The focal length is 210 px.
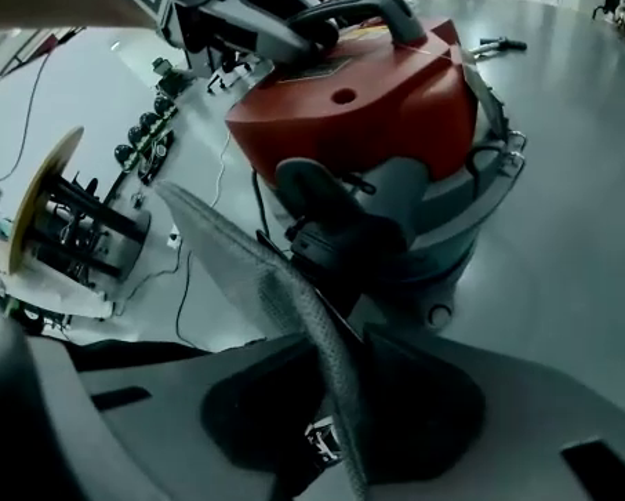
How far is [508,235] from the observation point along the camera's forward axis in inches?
14.51

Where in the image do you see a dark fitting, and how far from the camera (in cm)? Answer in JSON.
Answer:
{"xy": [334, 222], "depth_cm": 11.7}

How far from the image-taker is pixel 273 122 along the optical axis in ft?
0.366

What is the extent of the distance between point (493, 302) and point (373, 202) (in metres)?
0.452

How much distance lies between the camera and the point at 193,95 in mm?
2821

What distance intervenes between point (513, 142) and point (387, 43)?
150 millimetres

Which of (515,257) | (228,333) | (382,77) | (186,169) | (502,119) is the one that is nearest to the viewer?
(382,77)

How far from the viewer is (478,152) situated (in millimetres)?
122

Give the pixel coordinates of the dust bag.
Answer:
(272, 290)

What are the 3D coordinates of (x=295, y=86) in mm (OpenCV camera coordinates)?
(-15, -116, 123)

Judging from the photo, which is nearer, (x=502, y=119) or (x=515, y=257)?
(x=502, y=119)

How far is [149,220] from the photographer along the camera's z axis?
4.390 ft

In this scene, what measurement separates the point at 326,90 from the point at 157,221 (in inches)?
60.91

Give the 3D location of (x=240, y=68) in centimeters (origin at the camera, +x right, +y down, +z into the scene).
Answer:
(-99.0, -223.3, 201.8)

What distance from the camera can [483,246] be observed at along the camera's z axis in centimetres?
39.4

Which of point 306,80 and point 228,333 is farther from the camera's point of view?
point 228,333

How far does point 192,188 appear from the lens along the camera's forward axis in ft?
3.805

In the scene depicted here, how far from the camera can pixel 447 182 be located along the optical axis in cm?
12.7

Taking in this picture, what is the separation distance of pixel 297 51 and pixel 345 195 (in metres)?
0.138
